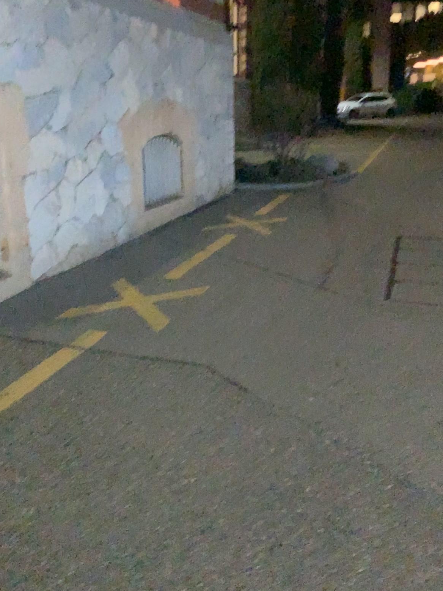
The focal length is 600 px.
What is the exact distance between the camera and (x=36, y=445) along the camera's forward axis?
8.84 ft

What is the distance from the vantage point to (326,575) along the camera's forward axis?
200 cm

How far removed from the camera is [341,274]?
4998 millimetres

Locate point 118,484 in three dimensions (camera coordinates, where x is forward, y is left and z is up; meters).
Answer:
(2.44, 0.41, -0.76)

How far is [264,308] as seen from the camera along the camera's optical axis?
14.3ft

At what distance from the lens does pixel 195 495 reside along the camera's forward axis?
238cm

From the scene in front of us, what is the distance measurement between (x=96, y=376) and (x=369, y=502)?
164 cm

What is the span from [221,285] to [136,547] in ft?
9.30

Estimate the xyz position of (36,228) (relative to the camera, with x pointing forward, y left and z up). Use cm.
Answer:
(485, 151, 54)

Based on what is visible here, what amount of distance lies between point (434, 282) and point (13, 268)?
3.31 meters

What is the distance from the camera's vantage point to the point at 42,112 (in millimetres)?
4679

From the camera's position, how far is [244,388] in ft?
10.6

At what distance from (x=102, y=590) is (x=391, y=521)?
1.05 metres

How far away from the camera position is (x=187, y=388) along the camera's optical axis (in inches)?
128

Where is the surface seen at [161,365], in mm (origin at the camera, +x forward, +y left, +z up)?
(3498, 347, -404)

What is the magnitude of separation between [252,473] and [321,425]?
0.51 metres

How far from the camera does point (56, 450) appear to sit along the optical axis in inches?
105
